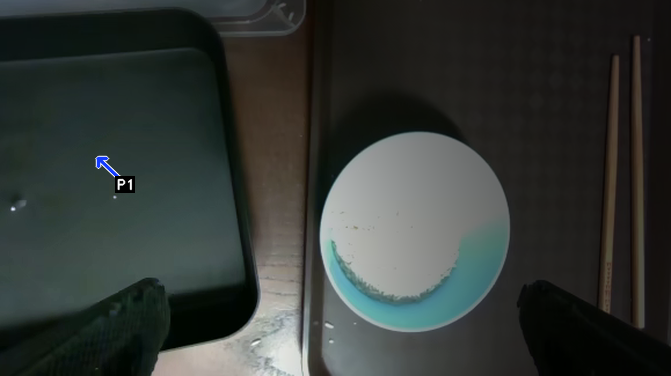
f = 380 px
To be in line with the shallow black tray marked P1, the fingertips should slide 15.2cm left.
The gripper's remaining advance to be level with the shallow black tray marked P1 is 14.0cm.
